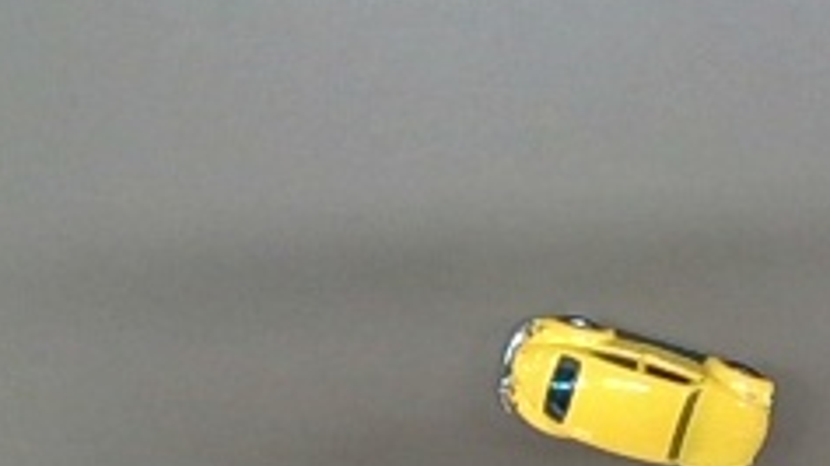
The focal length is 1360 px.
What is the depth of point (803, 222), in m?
0.551
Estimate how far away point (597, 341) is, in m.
0.533
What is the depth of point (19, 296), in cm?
54.6
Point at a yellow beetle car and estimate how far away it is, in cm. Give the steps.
Position in the image: (635, 397)
Edge pixels: (507, 357), (765, 435)
Apparent span = sqrt((765 - 507)**2 + (435 - 357)**2) = 270 px
Physical span ~ 10.7 cm
Depth = focal length * physical span / apparent span = 1360 * 10.7 / 270 = 53.9 cm
